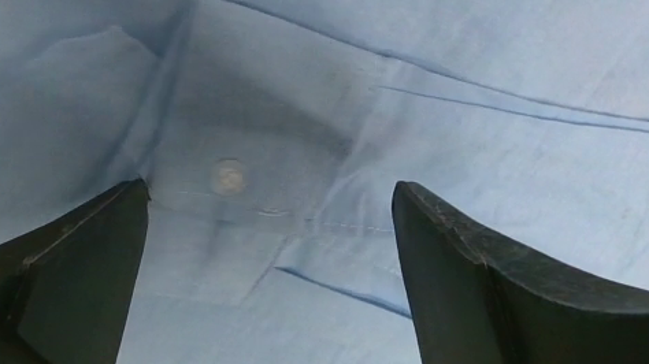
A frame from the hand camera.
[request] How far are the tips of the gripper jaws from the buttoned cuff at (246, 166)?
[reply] about 10 millimetres
